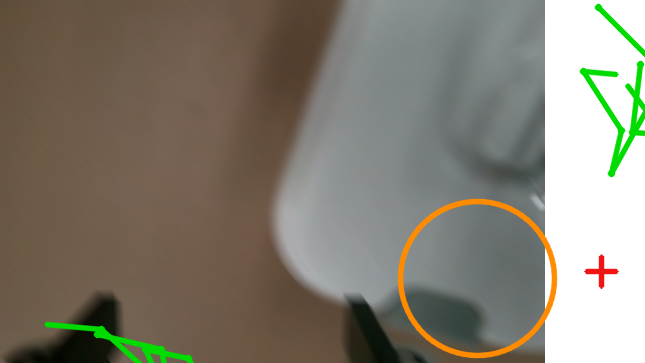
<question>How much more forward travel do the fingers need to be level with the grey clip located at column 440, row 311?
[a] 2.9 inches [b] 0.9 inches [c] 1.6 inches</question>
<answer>[a] 2.9 inches</answer>
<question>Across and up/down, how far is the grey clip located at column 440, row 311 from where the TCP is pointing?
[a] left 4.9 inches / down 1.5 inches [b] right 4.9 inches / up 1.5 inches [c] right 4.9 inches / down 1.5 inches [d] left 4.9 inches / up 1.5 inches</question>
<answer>[c] right 4.9 inches / down 1.5 inches</answer>
